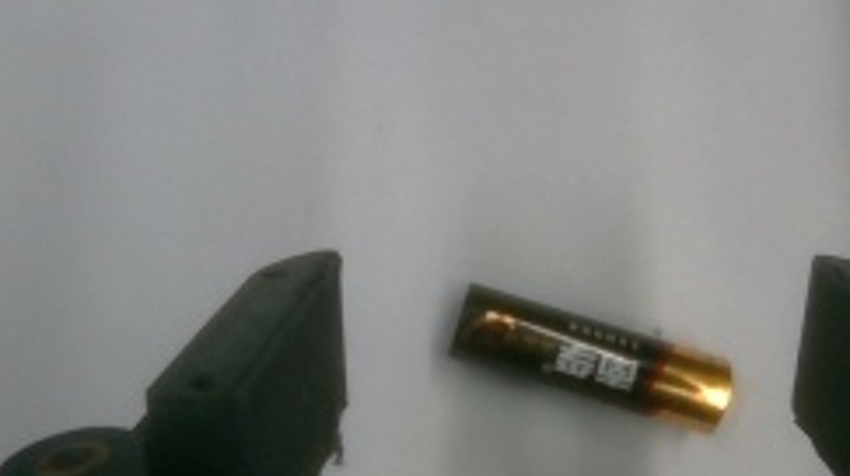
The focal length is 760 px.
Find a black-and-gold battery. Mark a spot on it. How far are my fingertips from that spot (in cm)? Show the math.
Where the fingertips would meet: pixel (562, 296), depth: about 11.2 cm
Black-and-gold battery: pixel (582, 355), depth: about 12.9 cm
Forward = object depth - fingertip depth = 12.9 - 11.2 = 1.7 cm
Right of the fingertips: about 0.5 cm
Down from the fingertips: about 1.1 cm
Total distance = sqrt(forward^2 + right^2 + down^2) = sqrt(1.7^2 + 0.5^2 + 1.1^2) = 2.1 cm
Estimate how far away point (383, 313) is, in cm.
13.9
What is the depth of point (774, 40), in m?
0.15
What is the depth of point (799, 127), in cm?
15.1
